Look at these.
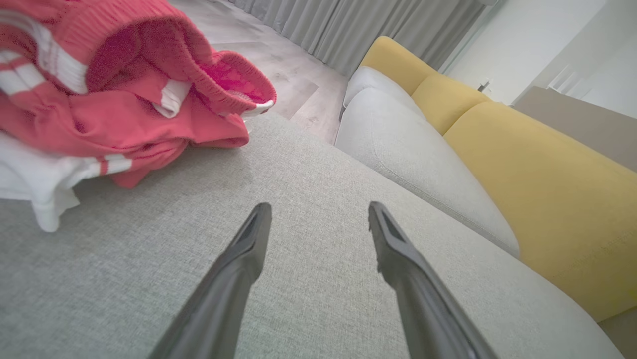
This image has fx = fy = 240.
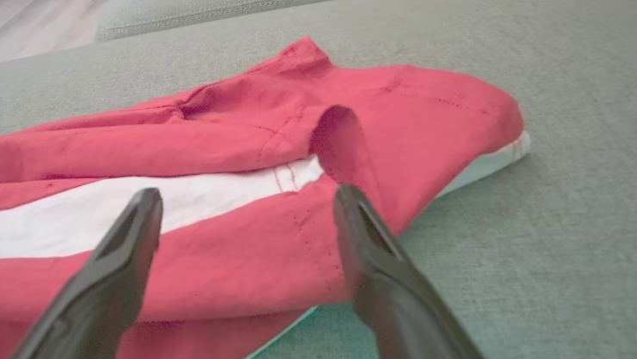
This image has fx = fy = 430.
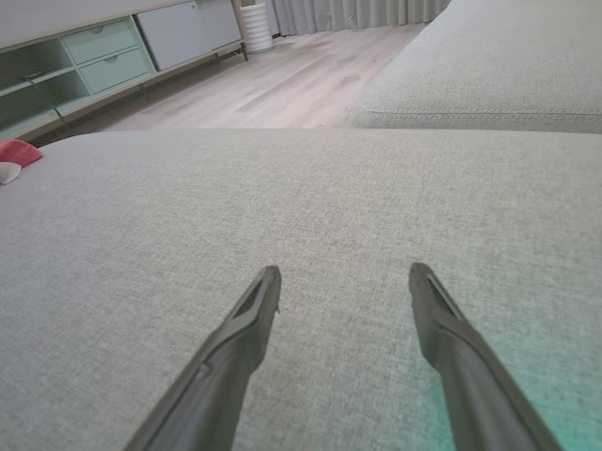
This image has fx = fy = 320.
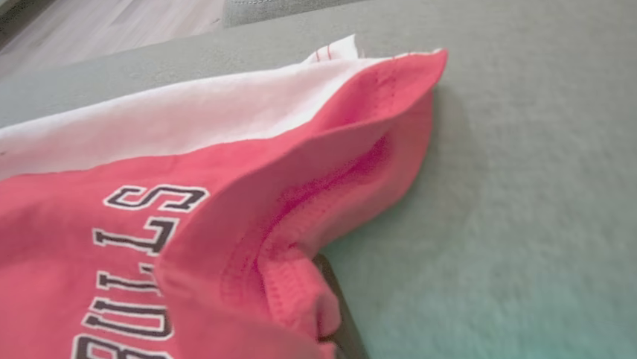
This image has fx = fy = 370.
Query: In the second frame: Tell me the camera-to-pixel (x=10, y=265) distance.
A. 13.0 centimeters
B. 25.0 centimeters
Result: A. 13.0 centimeters
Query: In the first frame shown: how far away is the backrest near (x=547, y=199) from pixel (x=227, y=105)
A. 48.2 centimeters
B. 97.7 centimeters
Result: B. 97.7 centimeters
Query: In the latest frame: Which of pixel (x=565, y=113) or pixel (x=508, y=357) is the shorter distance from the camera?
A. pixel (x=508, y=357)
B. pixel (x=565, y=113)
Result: A. pixel (x=508, y=357)
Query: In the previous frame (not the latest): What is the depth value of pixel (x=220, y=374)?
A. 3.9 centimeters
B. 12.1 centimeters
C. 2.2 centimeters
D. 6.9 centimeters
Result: D. 6.9 centimeters
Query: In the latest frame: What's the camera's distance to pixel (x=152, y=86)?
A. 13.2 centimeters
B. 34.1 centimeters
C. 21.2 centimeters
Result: C. 21.2 centimeters
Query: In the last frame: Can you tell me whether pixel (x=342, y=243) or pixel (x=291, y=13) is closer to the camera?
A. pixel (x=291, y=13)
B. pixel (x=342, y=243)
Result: B. pixel (x=342, y=243)
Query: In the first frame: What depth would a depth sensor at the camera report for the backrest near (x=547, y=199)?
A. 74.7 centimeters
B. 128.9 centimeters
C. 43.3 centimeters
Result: A. 74.7 centimeters
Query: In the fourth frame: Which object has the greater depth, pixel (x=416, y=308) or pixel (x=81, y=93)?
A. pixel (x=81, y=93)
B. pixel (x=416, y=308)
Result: A. pixel (x=81, y=93)
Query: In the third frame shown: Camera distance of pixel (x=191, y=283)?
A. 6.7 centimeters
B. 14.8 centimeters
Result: B. 14.8 centimeters
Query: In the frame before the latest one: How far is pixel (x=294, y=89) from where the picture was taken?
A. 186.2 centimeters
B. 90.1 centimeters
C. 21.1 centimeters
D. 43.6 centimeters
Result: A. 186.2 centimeters
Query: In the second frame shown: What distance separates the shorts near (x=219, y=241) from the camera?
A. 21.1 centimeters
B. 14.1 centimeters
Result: B. 14.1 centimeters
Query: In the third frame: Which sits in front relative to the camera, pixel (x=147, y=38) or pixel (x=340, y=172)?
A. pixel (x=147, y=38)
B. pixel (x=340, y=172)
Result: B. pixel (x=340, y=172)
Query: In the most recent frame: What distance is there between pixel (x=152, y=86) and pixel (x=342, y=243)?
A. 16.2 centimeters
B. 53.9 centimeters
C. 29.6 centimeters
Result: A. 16.2 centimeters
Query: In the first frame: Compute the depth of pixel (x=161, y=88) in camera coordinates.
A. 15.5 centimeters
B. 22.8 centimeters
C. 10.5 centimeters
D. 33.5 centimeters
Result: A. 15.5 centimeters
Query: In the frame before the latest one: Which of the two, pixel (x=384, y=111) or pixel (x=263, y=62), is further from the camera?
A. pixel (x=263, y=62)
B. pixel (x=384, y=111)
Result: A. pixel (x=263, y=62)
